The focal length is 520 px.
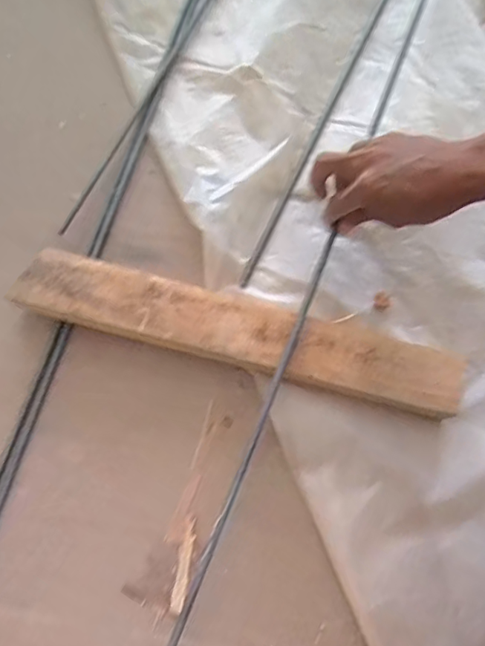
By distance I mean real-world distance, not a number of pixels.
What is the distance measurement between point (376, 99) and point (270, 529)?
1.451 ft

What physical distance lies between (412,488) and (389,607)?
0.319 ft

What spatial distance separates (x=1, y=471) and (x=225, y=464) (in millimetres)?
203

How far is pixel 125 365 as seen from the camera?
500mm

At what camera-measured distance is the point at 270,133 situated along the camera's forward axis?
21.30 inches

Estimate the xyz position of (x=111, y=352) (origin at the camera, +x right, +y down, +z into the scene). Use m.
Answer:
(-0.126, 0.028, 0.502)

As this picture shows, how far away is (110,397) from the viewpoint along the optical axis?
49.3 cm

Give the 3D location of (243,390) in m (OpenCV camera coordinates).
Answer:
(0.001, 0.064, 0.488)

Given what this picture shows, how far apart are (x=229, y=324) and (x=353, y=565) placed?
0.749 ft

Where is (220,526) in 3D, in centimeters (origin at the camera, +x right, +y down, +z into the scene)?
(-1.8, 16.8, 42.9)

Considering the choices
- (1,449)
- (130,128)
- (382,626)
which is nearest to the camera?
(382,626)

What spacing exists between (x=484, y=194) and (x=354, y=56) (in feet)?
0.908

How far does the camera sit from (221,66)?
1.853 ft

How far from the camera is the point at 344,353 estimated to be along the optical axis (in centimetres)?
46.2

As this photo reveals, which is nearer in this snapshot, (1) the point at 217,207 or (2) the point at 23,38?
(1) the point at 217,207

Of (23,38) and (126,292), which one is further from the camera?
(23,38)

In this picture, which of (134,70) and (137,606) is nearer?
(137,606)

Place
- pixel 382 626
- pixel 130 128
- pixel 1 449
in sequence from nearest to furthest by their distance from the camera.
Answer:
pixel 382 626
pixel 1 449
pixel 130 128

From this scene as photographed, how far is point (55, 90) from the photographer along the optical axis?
0.580 meters

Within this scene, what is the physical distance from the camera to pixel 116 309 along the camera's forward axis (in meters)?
0.468

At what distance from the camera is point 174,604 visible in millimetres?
442

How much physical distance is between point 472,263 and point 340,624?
0.351 meters

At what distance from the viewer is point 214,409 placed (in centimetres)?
48.4
